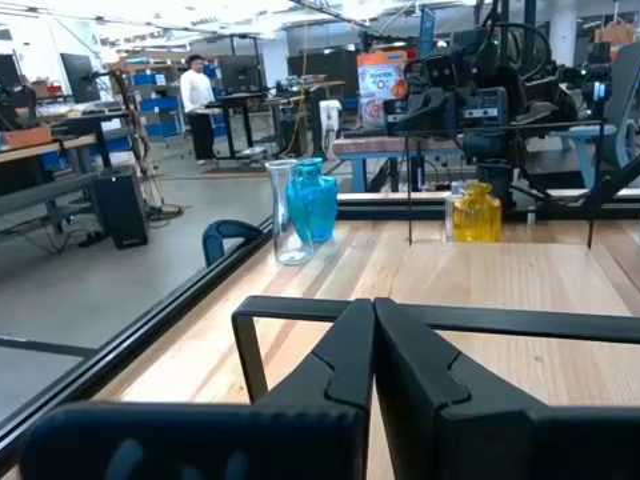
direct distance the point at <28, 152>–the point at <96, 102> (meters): 1.57
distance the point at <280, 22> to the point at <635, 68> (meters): 3.89
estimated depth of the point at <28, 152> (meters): 3.04
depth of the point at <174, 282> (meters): 2.80
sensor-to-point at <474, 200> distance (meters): 0.56
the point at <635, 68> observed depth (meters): 1.70
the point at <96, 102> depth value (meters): 4.38
